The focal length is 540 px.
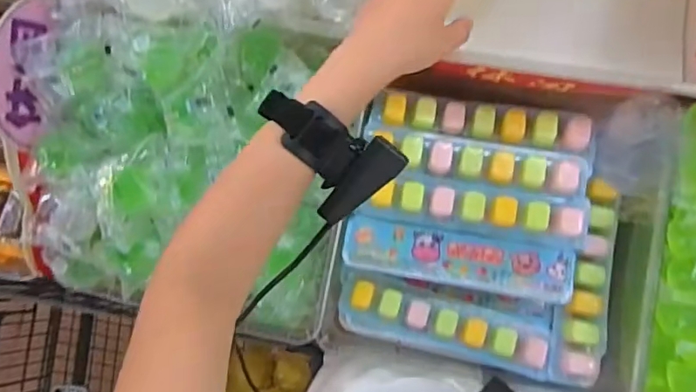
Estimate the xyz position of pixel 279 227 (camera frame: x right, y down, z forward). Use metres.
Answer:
(-0.047, 0.021, 0.366)

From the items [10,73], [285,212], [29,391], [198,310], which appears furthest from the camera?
[29,391]

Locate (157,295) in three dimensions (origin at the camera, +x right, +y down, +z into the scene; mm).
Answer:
(-114, 60, 320)

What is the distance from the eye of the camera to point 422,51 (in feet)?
1.27

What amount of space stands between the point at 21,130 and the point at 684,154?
0.62 m

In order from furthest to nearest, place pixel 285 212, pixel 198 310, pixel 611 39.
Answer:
pixel 611 39, pixel 285 212, pixel 198 310

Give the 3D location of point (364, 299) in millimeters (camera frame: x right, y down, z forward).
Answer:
(17, 108, 564)

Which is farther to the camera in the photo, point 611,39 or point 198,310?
point 611,39

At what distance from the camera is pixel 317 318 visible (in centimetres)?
54.0

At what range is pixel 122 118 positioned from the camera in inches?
19.27

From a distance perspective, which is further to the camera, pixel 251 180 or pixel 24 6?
pixel 24 6

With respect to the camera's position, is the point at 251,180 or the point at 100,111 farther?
the point at 100,111

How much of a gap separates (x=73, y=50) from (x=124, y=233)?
17.3 cm

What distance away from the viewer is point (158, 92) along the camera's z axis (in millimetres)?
478

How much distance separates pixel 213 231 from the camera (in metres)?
0.33

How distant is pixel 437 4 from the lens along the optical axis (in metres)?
0.39

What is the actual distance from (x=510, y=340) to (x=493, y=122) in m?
0.22

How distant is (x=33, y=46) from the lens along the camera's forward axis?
1.566 ft

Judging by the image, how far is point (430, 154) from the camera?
54.0 cm

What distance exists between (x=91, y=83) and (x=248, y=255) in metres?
0.27

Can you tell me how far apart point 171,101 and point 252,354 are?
19.54 inches

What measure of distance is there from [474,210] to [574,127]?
12.9 centimetres

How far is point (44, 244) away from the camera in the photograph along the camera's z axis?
0.52 metres
